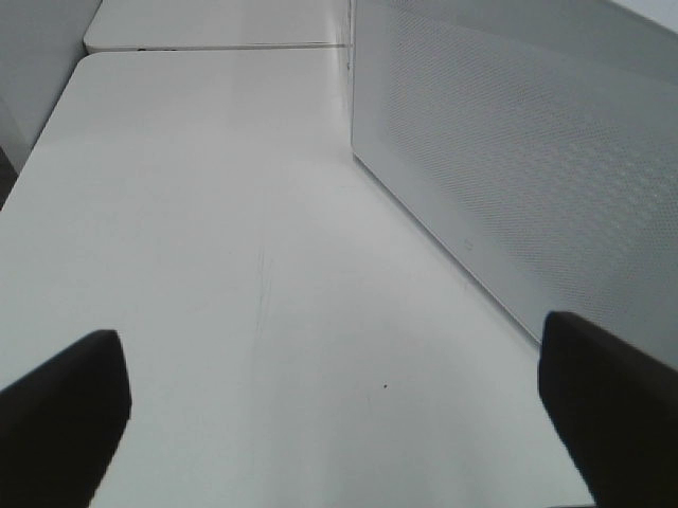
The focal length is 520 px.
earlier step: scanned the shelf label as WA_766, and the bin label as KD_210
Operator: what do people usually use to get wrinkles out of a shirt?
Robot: an iron
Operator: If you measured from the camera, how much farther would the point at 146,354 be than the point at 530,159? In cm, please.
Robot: 6.7 cm farther.
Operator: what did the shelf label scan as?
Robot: the shelf label scanned as WA_766.
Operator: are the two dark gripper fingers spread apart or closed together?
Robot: spread apart
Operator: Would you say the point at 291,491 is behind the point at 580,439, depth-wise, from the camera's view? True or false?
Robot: True
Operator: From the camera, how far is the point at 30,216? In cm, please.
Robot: Maybe 50.0 cm.
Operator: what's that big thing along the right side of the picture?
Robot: a grey panel with tiny holes
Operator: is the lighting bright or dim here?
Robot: fairly bright and even
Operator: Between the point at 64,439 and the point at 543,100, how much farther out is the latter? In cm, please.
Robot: Close to 21.0 cm.
